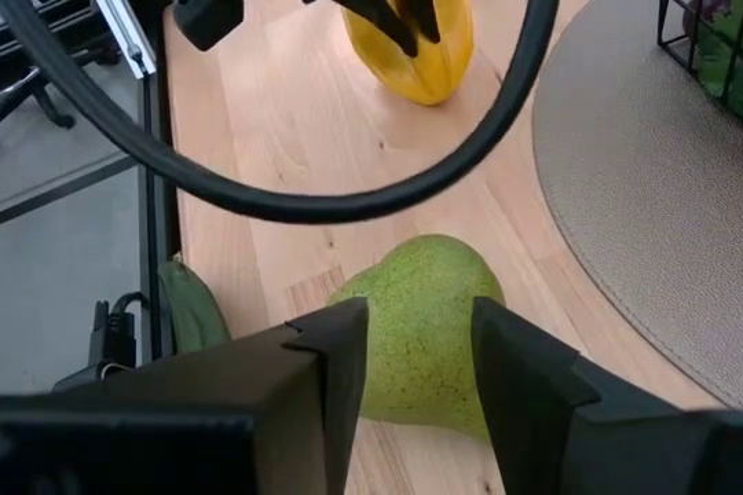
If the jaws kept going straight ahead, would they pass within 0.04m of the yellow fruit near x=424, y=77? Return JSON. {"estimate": false}
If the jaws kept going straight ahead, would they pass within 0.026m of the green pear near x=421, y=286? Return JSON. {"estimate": true}
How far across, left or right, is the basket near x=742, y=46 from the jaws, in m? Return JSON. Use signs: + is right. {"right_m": 0.168}
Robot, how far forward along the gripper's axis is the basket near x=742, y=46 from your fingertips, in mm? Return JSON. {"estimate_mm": 140}
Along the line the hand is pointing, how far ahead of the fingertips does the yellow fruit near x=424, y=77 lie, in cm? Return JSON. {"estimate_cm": 19.4}
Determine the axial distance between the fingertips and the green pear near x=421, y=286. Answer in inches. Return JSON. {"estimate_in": 1.8}
